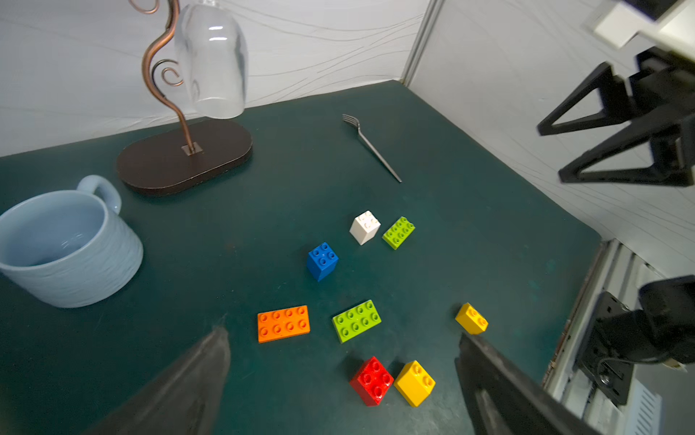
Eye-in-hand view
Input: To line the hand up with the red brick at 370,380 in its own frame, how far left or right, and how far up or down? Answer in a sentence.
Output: The sideways and vertical offset from the gripper's axis to the red brick at 370,380 is 1.1 inches to the right and 7.4 inches down.
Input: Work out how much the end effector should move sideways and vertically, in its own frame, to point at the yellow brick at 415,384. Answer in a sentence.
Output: In the gripper's frame, pointing the fingers straight at the yellow brick at 415,384 calls for a shift of 3.3 inches to the right and 8.4 inches down.
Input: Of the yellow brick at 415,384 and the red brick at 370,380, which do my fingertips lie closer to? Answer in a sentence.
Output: Of the yellow brick at 415,384 and the red brick at 370,380, the one with less distance to the fingertips is the red brick.
